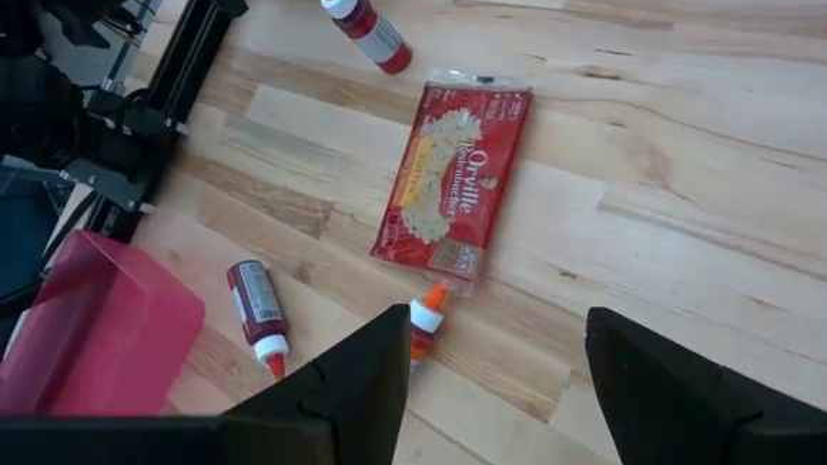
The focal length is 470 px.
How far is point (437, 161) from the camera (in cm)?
39.1
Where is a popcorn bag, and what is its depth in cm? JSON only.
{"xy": [435, 231], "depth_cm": 37.5}
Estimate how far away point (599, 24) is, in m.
0.370
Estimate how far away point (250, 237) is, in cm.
48.8
